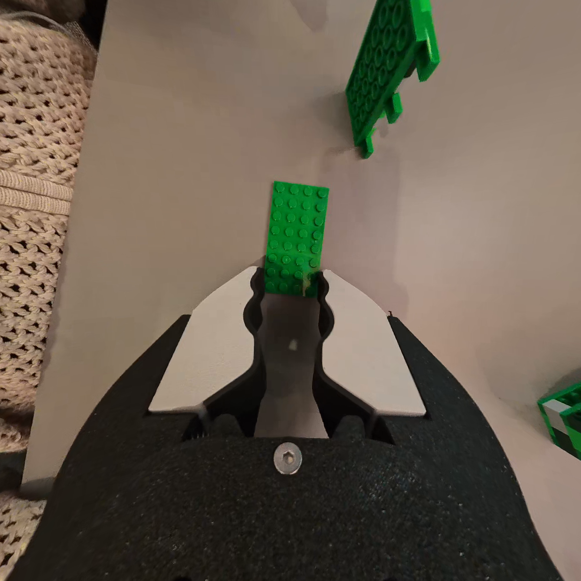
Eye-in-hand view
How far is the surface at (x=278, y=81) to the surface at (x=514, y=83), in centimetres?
13.8 cm
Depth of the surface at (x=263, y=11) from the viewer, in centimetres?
13.5 cm
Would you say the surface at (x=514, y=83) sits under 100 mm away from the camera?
no
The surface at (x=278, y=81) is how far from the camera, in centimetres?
13.8 cm
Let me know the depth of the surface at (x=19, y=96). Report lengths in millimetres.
120 mm
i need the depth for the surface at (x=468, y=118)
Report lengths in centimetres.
14.3 cm
